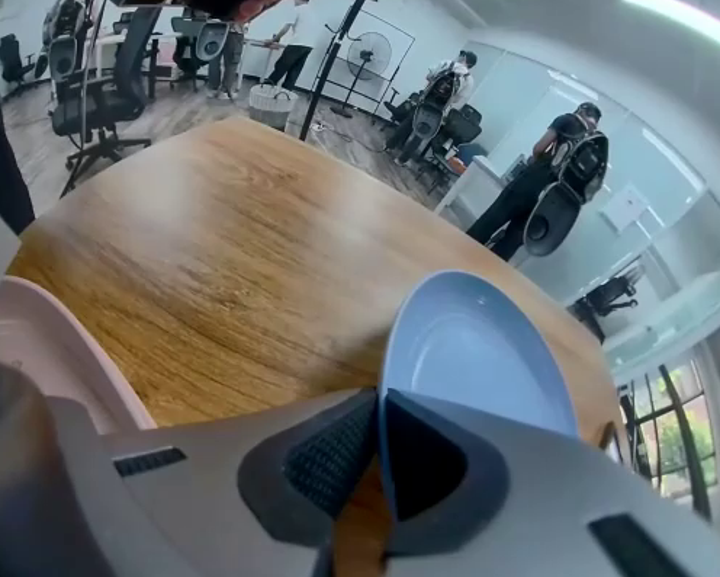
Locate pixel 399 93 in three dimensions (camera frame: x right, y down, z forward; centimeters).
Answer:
(68.0, -368.7, 328.5)

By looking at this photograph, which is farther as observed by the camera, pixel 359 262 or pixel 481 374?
pixel 359 262

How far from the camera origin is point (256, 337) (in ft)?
0.412

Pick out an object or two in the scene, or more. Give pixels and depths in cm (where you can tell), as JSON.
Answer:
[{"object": "pink plate", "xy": [51, 339]}, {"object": "blue plate", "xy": [478, 353], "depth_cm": 16.5}]

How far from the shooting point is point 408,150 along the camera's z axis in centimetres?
277.0

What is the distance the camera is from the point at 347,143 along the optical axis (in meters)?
2.457

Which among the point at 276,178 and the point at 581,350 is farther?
the point at 581,350

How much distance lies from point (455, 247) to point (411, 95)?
15.202 ft

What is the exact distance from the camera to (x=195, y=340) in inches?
4.31

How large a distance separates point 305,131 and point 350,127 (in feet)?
6.235

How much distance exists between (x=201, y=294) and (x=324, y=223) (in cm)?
12.6

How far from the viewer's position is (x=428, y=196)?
248.0 cm

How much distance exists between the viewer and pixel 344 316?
0.521ft

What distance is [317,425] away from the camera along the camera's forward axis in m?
0.074

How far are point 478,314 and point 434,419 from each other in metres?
0.138

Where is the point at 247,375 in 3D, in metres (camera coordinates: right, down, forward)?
(-0.063, 0.048, 0.112)

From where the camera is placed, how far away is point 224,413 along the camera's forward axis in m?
0.096

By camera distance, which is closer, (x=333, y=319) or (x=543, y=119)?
(x=333, y=319)
